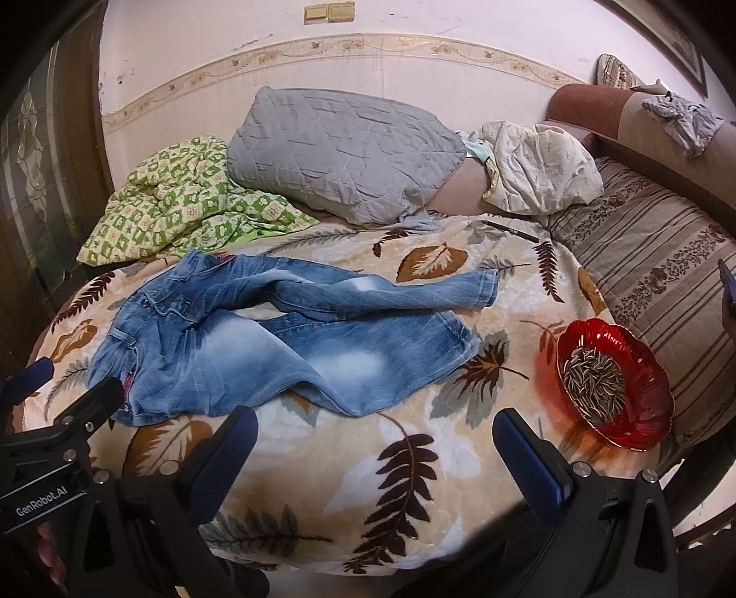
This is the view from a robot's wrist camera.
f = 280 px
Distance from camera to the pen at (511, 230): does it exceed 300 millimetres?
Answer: yes
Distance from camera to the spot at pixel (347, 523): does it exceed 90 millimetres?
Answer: yes
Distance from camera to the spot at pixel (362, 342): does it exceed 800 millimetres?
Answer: no
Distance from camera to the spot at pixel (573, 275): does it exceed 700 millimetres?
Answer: no
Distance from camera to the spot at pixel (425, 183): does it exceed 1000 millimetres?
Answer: no
